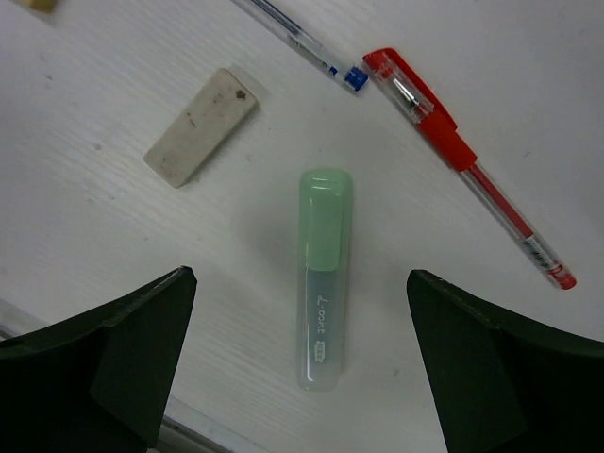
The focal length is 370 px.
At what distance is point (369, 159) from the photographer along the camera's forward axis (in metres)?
0.171

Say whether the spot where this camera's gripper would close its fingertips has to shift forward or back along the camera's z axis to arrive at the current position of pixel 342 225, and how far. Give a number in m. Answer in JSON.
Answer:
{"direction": "forward", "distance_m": 0.030}

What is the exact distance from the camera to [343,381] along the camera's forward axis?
0.687 feet

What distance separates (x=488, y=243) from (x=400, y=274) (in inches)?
1.77

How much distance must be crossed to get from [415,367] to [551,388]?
15.3 cm

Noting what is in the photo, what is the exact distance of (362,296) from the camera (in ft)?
0.632

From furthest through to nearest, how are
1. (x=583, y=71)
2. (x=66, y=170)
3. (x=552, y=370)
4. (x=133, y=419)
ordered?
(x=66, y=170) → (x=583, y=71) → (x=133, y=419) → (x=552, y=370)

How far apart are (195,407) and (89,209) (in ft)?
0.423

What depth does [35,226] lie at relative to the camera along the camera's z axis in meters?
0.187

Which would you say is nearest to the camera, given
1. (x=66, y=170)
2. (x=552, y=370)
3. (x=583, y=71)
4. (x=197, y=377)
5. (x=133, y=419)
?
(x=552, y=370)

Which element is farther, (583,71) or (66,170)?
(66,170)

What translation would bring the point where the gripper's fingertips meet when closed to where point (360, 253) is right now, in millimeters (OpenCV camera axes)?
(31, -7, 36)

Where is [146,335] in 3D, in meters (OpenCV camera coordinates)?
(-0.043, 0.032, 0.106)

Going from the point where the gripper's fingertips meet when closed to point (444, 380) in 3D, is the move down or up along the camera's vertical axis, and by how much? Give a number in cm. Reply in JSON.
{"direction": "down", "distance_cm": 2.5}

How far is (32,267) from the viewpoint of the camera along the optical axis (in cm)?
19.5

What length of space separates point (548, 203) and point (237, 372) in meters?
0.183

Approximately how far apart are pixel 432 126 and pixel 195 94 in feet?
0.343

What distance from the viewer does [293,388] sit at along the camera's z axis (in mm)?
212

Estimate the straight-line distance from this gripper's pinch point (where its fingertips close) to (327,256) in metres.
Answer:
0.035

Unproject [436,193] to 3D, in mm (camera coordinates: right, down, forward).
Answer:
(65, -15, 174)

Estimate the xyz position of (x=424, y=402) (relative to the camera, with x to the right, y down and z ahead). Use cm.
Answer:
(7.2, 10.2, 21.2)

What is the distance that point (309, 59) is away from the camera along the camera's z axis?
0.520ft

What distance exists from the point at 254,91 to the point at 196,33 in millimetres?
33

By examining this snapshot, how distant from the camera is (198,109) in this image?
157 mm

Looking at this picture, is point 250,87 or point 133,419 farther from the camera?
point 250,87

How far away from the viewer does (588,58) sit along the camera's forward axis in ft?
0.507
